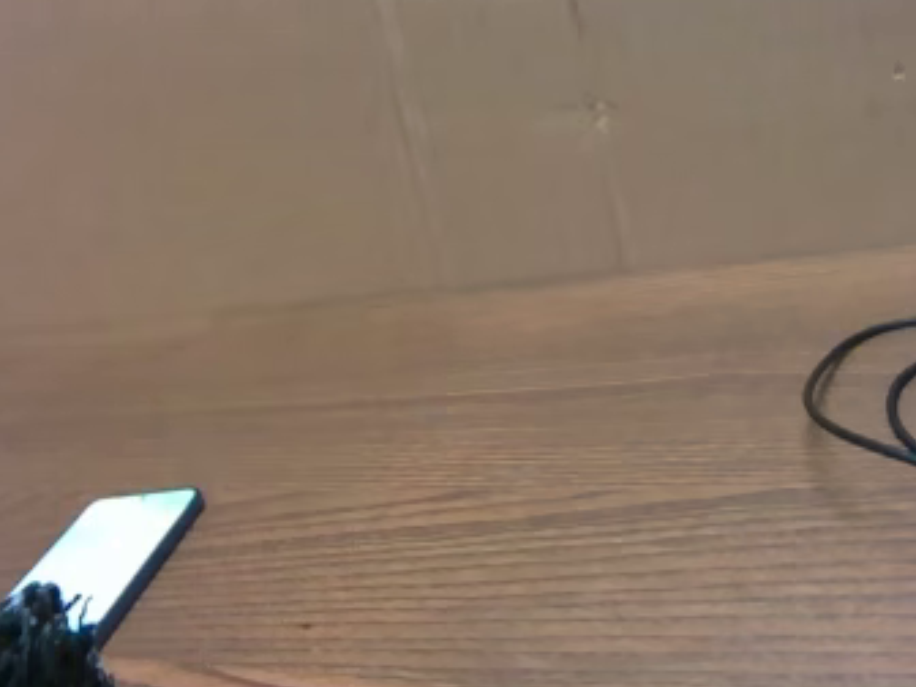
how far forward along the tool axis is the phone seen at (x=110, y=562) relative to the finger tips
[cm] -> About 28.7 cm
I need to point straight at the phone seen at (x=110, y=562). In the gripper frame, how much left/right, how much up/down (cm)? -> 21.7 cm left, 23.4 cm down
